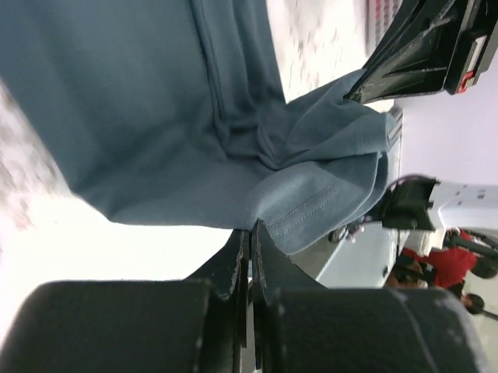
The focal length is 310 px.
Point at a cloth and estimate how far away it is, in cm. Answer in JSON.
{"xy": [159, 113], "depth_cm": 23.3}
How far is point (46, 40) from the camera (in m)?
0.168
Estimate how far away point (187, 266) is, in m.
0.294
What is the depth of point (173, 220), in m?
0.190
